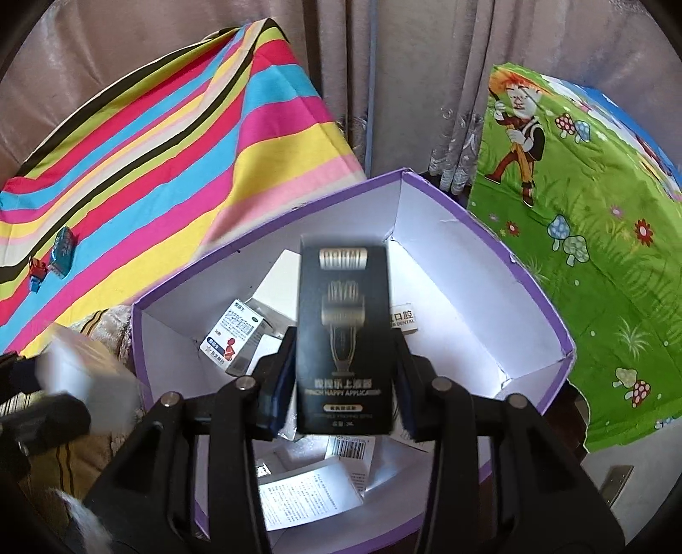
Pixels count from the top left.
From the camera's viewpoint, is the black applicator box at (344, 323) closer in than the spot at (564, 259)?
yes
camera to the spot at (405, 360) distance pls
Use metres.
Its depth is about 0.088 m.
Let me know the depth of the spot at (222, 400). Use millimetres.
Approximately 65 mm.
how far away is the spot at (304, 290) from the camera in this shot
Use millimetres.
Depth: 99 mm.
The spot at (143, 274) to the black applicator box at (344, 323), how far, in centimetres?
Roughly 21.8 cm.
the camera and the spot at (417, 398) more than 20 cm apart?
no
